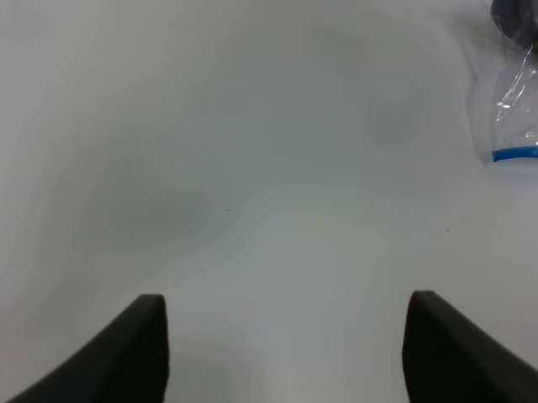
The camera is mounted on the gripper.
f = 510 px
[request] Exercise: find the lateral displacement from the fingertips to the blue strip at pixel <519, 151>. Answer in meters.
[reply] 0.214 to the right
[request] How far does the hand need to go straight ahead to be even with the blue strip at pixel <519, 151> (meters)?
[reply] 0.329
